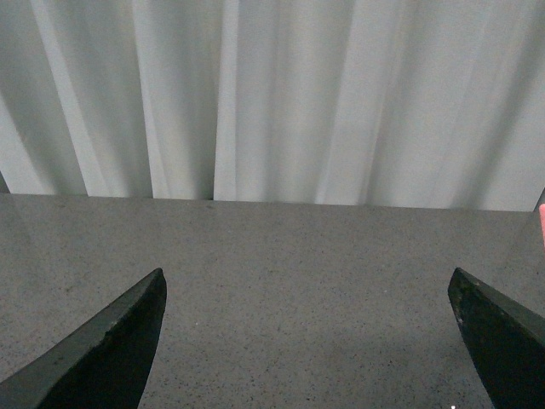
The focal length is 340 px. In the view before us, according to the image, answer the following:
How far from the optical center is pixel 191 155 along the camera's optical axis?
2.027 ft

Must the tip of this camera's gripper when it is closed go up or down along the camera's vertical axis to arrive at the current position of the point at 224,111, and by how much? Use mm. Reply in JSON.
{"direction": "up", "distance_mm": 182}

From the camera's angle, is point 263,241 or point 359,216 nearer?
point 263,241

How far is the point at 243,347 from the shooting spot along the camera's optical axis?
39.0cm

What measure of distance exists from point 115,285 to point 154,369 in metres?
0.152

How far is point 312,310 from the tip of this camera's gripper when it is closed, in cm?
35.7

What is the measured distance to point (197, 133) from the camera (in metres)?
0.605

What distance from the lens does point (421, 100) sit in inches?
22.34

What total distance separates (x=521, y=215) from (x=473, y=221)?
11.3 centimetres

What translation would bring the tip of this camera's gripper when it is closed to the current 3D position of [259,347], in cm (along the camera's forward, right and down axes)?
(28.8, -2.4, 13.7)

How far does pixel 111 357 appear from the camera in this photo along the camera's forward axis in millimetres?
71

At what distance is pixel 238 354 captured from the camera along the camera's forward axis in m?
0.381

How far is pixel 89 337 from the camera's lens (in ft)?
0.229

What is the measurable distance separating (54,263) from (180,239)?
18.8 cm

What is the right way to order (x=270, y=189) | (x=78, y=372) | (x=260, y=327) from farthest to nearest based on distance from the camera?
(x=270, y=189) → (x=260, y=327) → (x=78, y=372)

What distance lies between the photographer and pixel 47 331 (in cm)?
40.1

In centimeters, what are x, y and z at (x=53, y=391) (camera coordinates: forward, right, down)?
(5.7, -3.7, 3.1)

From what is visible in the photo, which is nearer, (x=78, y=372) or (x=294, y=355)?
(x=78, y=372)

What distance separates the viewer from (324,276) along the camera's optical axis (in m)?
0.493

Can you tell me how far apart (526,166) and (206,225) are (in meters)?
0.604

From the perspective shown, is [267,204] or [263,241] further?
[267,204]

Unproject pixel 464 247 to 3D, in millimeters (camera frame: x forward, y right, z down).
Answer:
(564, 321, 64)

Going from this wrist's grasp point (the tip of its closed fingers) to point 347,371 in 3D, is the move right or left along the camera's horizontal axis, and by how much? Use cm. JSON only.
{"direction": "right", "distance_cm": 7.3}

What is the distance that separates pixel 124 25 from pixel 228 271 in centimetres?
41.1

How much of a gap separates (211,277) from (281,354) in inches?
6.20

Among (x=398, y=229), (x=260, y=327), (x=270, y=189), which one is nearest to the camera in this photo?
(x=260, y=327)

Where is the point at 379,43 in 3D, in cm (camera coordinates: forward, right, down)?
(51.4, 16.3, -25.3)
